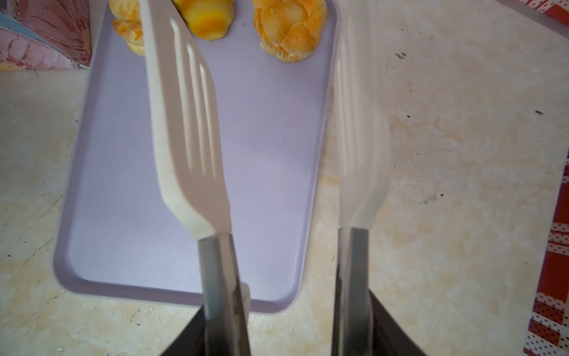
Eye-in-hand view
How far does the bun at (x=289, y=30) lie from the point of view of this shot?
8.5 in.
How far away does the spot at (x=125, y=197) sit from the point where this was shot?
8.9 in.
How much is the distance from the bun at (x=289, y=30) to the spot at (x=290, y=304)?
11.4 in.
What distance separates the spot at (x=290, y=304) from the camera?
9.2 in.
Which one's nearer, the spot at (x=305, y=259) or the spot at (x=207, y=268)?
The spot at (x=207, y=268).
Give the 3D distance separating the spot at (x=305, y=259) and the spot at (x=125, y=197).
8.7 in.
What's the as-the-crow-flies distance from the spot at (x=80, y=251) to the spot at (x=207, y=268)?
10.4 in.
